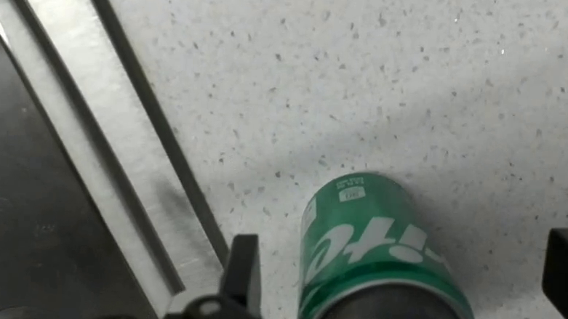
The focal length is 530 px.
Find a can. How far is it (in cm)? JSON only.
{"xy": [386, 311], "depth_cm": 15.5}
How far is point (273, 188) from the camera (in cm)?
25.6
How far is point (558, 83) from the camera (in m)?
0.243
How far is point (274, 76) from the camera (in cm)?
24.0
